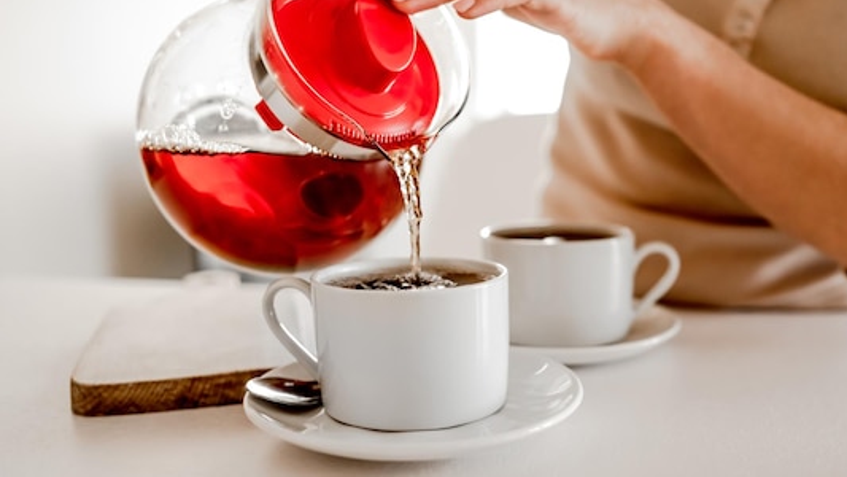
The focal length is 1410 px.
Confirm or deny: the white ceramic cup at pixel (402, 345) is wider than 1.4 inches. yes
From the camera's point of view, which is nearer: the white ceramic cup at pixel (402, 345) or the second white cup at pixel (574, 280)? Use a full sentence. Comparing the white ceramic cup at pixel (402, 345) and the second white cup at pixel (574, 280), the smaller distance from the camera belongs to the white ceramic cup.
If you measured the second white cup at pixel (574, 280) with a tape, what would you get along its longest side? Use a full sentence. From one end to the other, the second white cup at pixel (574, 280) is roughly 4.1 inches.
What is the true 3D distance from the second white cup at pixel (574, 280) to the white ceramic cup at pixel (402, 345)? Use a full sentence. distance from the second white cup at pixel (574, 280) to the white ceramic cup at pixel (402, 345) is roughly 6.7 inches
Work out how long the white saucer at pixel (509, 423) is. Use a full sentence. Physically, the white saucer at pixel (509, 423) is about 5.7 inches in length.
